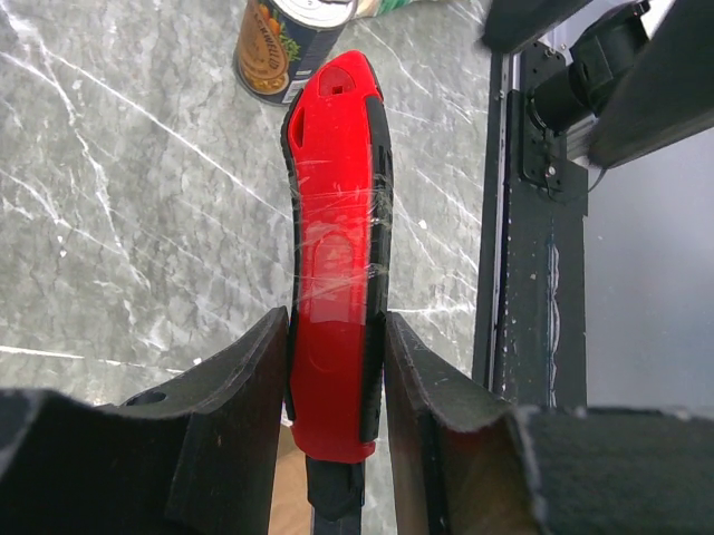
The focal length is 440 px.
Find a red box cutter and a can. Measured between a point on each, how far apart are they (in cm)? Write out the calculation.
Red box cutter: pixel (336, 134), depth ~ 15.2 cm
Can: pixel (288, 36), depth ~ 30.8 cm
Difference in the image plane ~ 12.6 cm
Depth difference = 30.8 - 15.2 = 15.6 cm
Straight-line distance = sqrt(difference in the image plane**2 + depth difference**2) = sqrt(12.6**2 + 15.6**2) = 20.1 cm
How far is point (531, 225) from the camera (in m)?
0.496
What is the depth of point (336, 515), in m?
0.139
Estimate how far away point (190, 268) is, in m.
0.339
